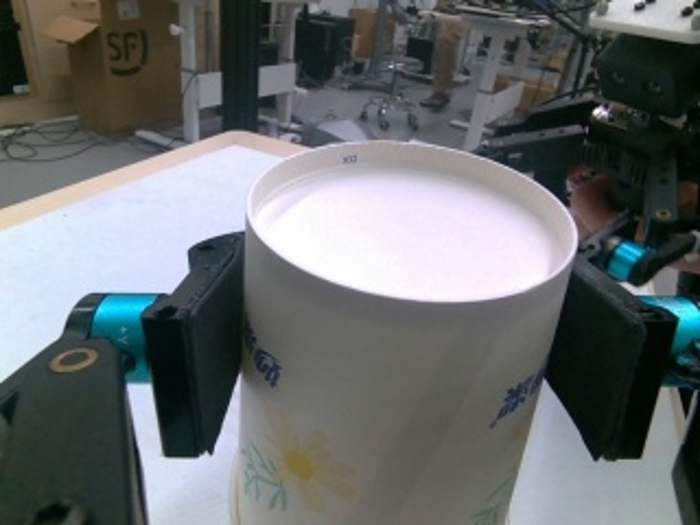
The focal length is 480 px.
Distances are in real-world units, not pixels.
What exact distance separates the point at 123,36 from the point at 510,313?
2.621 meters

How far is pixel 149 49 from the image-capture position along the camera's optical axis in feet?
7.666

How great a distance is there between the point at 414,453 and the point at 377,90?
14.268 feet

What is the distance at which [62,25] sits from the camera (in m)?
2.182

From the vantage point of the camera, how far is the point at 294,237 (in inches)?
3.26

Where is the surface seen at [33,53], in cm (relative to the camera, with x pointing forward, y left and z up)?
(232.4, 157.5, 104.1)

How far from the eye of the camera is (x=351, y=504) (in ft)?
0.274

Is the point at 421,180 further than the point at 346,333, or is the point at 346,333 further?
the point at 421,180

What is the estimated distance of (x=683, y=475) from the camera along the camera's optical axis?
7.1 centimetres

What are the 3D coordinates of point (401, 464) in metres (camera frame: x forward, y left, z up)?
(0.079, -0.009, -0.034)

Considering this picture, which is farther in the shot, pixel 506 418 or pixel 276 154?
pixel 276 154

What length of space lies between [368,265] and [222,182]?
47.4 cm

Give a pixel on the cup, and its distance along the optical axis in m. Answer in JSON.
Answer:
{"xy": [405, 230], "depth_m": 0.088}

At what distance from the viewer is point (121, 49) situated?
221.9 cm

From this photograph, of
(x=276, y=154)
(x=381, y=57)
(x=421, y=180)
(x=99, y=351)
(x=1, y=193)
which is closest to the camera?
(x=99, y=351)

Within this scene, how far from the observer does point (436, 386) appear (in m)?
0.073

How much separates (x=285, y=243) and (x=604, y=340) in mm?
56

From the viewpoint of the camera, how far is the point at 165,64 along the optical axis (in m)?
2.447
